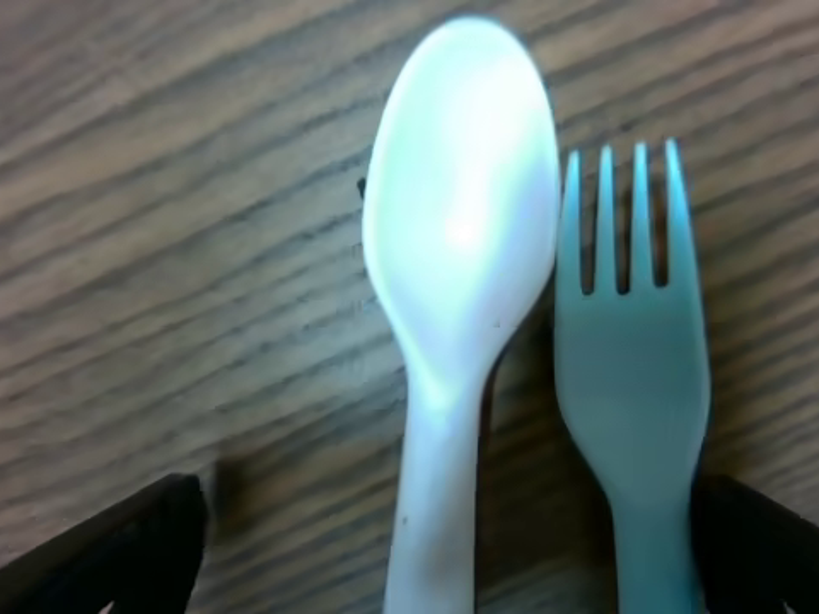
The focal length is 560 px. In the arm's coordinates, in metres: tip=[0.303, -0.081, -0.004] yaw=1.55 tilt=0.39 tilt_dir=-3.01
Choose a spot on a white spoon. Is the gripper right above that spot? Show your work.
White spoon: pixel (463, 181)
Going straight down, the gripper lands at: (439, 507)
Offset right in the image ≈ 0.004 m
Offset up in the image ≈ 0.055 m
Image right, in the arm's axes = (cos(yaw), sin(yaw)) = (cos(1.55), sin(1.55)) = (0.021, 1.000)
Image up, in the arm's axes = (-sin(yaw), cos(yaw)) = (-1.000, 0.021)
Move = offset right × image right + offset up × image up = 0.004 × (0.021, 1.000) + 0.055 × (-1.000, 0.021) = (-0.055, 0.005) m
Target = tip + move = (0.303, -0.081) + (-0.055, 0.005) = (0.248, -0.076) m
Distance to move = √((-0.055)² + 0.005²) = 0.055 m
Lined up (within 0.02 m)? 0.055 ≥ 0.02, so no
